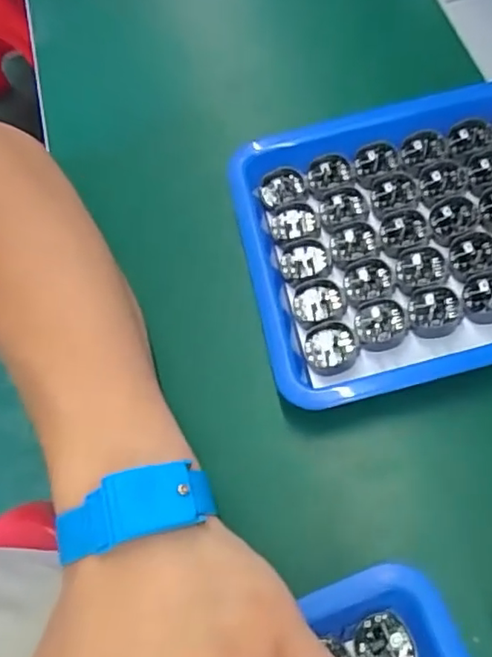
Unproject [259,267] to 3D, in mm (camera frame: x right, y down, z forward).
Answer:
(11, -34, 329)

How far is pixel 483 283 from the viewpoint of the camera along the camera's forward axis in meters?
0.29

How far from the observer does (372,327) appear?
0.975 ft

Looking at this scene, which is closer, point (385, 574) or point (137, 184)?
point (385, 574)

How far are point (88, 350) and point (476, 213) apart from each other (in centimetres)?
21.9

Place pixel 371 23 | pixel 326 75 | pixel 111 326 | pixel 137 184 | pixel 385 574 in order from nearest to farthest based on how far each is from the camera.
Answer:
1. pixel 385 574
2. pixel 111 326
3. pixel 371 23
4. pixel 326 75
5. pixel 137 184

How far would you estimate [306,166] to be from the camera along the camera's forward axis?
349 mm

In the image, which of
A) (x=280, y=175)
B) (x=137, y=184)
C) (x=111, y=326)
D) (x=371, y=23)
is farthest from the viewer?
(x=137, y=184)

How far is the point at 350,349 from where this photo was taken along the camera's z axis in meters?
0.30

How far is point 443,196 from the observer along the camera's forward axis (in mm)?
323

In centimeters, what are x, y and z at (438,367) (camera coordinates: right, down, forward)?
(9.5, 1.9, 26.6)

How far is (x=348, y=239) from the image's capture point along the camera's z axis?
32.2cm

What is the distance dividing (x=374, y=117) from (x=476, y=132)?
0.06 m

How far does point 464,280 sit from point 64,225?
21.7 centimetres

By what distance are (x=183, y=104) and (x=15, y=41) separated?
0.53m

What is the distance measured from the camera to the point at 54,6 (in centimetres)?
66.0

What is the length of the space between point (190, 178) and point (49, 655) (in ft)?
2.30

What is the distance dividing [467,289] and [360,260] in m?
0.06

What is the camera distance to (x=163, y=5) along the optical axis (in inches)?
25.87

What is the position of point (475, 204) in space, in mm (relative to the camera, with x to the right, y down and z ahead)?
(134, -71, 317)

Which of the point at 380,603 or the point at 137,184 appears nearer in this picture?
the point at 380,603

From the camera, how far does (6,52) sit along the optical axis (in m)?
1.63
